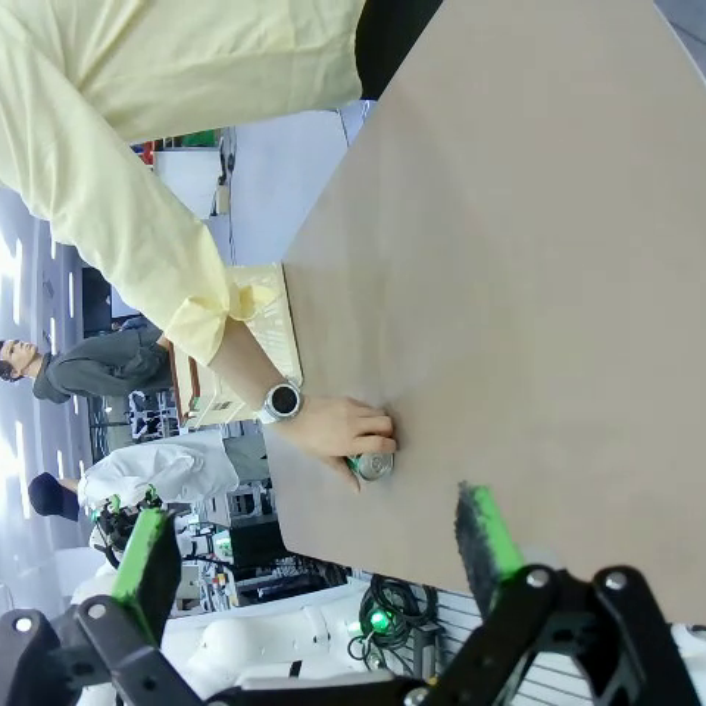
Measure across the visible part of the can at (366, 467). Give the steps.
Actual span ≈ 5.7 cm
Edges: (350, 467), (391, 467)
Span in pixels = 391 - 350 = 41 px
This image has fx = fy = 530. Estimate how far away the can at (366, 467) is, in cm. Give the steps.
Distance from the camera = focal length × actual span / span in pixels = 530 × 5.7 / 41 = 73.7 cm
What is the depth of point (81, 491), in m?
2.010
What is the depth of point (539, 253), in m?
0.404
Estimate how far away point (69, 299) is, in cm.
489.8
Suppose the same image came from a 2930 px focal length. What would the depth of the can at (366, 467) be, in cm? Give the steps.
Distance from the camera = focal length × actual span / span in pixels = 2930 × 5.7 / 41 = 407.3 cm
